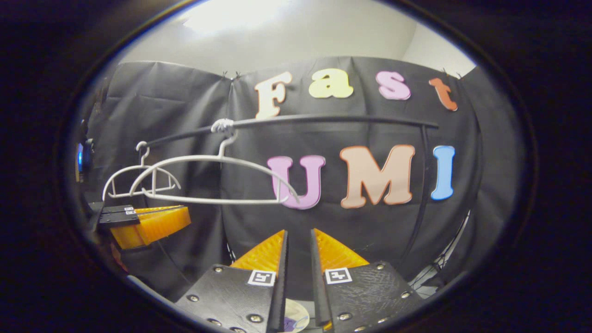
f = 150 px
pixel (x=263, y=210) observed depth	0.695 meters
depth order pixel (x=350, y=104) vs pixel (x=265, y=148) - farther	pixel (x=265, y=148)
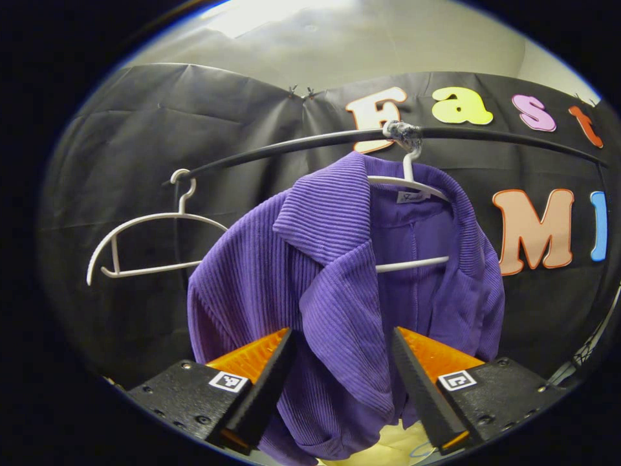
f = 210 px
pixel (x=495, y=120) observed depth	0.389 meters
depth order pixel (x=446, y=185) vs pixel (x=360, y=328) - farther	pixel (x=446, y=185)
